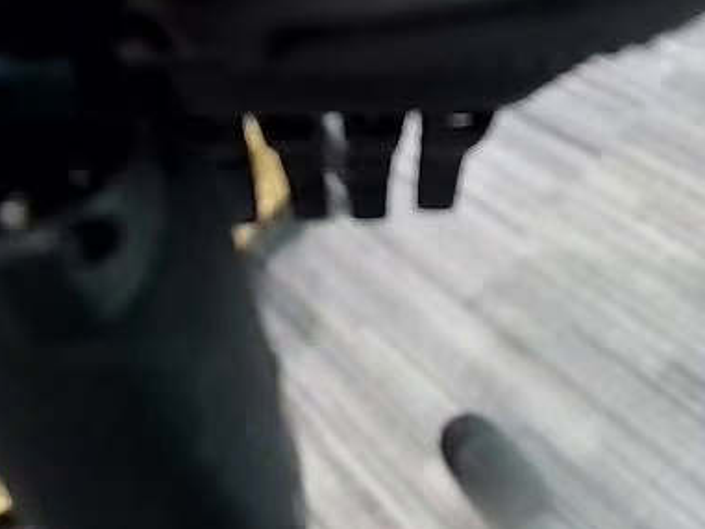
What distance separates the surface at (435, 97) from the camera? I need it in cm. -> 6.8
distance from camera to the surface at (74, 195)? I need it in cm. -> 7.2
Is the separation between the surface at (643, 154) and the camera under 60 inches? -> yes
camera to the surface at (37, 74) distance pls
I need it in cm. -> 7.1
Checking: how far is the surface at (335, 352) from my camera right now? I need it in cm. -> 65.7
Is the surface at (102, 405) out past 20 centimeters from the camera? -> no
